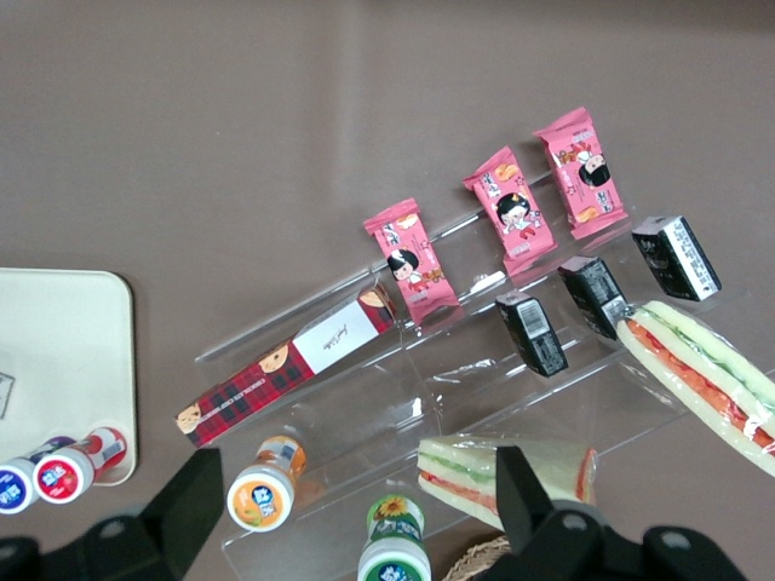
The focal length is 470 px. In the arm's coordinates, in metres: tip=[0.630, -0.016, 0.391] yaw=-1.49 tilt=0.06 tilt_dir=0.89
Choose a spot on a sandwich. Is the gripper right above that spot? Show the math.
Sandwich: pixel (693, 362)
Where the gripper would land: (397, 319)
Offset right in the picture ≈ 0.223 m
Offset up in the picture ≈ -0.021 m
Picture right, in the arm's axes = (cos(yaw), sin(yaw)) = (cos(-1.49), sin(-1.49)) = (0.081, -0.997)
Picture up, in the arm's axes = (-sin(yaw), cos(yaw)) = (0.997, 0.081)
Move = offset right · picture right + offset up · picture up = 0.223 · (0.081, -0.997) + (-0.021) · (0.997, 0.081) = (-0.003, -0.224) m
Goal = tip + move = (0.630, -0.016) + (-0.003, -0.224) = (0.627, -0.240) m
Distance to move = √((-0.003)² + (-0.224)²) = 0.224 m
Lined up (within 0.02 m)? 0.224 ≥ 0.02, so no
